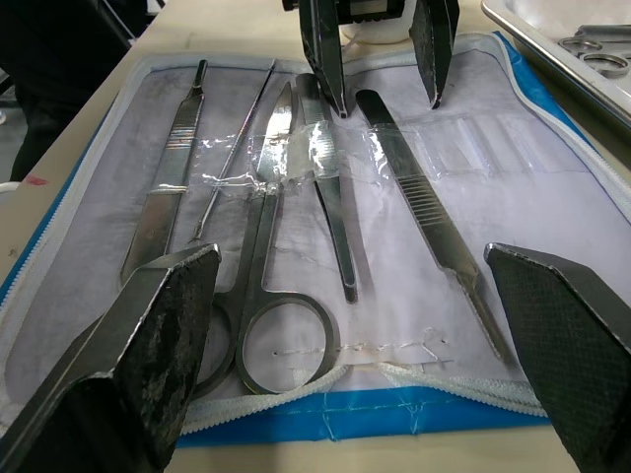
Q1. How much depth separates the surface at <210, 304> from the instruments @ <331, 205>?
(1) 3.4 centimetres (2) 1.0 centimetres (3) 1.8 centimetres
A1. 1

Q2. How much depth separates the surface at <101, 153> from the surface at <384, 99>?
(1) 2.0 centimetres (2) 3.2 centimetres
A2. 2

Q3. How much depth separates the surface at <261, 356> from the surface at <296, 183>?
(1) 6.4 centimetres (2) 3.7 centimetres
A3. 2

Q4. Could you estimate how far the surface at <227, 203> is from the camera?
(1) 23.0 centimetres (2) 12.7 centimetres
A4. 2

